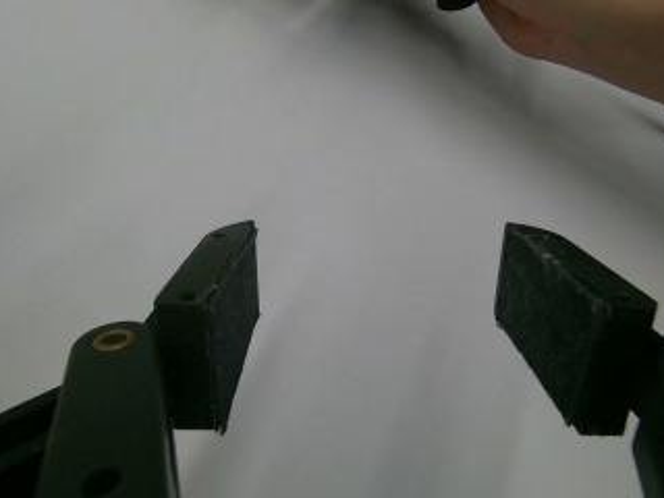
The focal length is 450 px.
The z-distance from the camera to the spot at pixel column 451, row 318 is 0.205m.
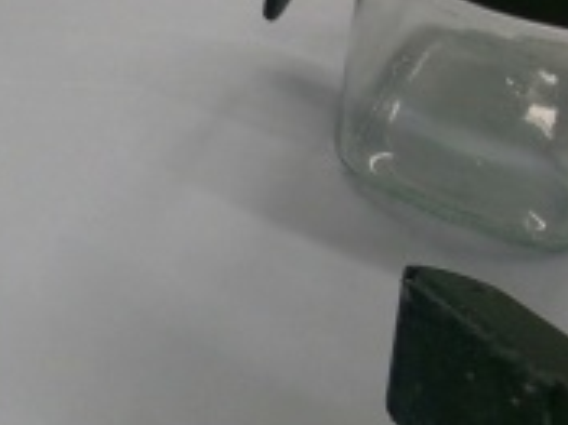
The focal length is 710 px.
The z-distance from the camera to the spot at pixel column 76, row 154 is 0.212m.
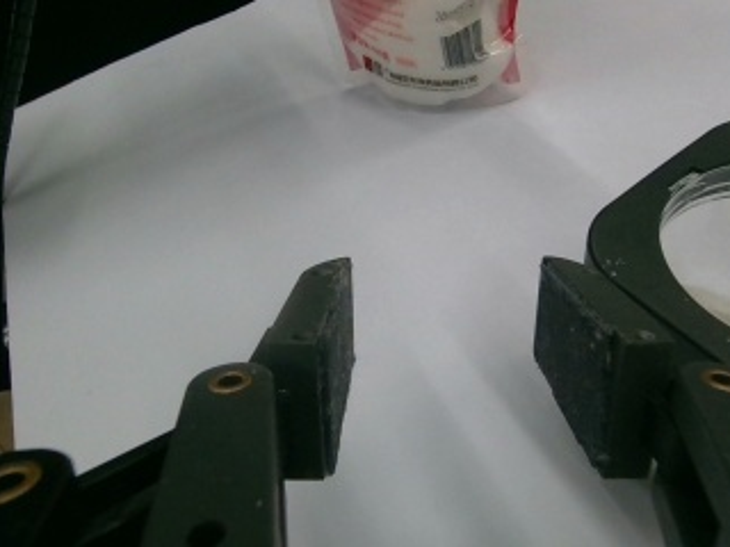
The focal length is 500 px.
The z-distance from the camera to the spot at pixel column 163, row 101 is 0.388m.
